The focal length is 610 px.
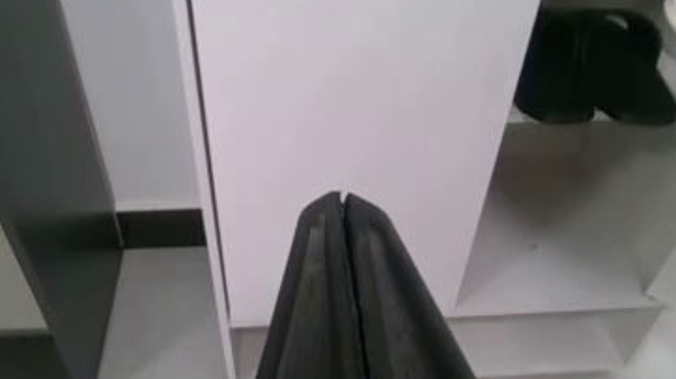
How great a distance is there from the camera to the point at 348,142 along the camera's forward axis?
504 mm

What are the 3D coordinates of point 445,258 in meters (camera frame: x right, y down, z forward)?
(0.103, 0.069, 0.616)

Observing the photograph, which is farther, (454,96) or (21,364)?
(21,364)

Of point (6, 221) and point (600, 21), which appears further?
point (600, 21)

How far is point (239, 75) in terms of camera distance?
0.449 m

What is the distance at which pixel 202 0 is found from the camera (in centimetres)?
41.0

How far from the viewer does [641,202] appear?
74.2 centimetres

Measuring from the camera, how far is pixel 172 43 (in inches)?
28.40

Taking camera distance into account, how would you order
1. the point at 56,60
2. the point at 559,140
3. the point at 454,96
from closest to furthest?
the point at 454,96, the point at 56,60, the point at 559,140

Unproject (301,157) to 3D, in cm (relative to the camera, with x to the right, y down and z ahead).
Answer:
(-3.2, -2.5, 50.7)

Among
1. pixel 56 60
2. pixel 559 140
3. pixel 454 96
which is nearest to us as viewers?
pixel 454 96

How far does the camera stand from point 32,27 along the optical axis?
1.968ft

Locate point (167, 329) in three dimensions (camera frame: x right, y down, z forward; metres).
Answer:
(-0.233, 0.190, 0.809)

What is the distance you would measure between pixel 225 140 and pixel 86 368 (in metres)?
0.409

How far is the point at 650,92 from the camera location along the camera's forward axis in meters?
0.610

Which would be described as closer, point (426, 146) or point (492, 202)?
point (426, 146)

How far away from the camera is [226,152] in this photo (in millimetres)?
492

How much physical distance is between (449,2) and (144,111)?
476 mm

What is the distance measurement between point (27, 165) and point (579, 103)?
1.699 feet

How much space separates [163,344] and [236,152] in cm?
41.0

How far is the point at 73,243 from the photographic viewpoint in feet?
2.255

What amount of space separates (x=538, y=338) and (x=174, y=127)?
544mm

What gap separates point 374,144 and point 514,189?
381 mm
